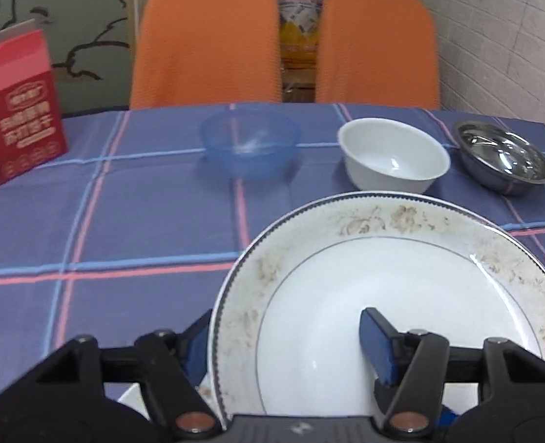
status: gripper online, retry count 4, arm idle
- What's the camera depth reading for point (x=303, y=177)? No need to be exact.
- Around 376 mm.
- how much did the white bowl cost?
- Can't tell from a photo.
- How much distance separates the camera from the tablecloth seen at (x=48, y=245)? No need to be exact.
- Its depth is about 286 mm.
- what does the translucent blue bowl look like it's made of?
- It looks like plastic.
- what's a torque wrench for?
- It tightens bolts to a set torque so they aren't too loose or too tight.
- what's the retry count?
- It's 4.
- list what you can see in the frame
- A large plate with a floral rim, a blue bowl, a white bowl, a shiny metal bowl, a red box, a checked tablecloth, two orange chairs and the black gripper.
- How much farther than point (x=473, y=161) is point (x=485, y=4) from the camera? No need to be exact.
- by 441 mm
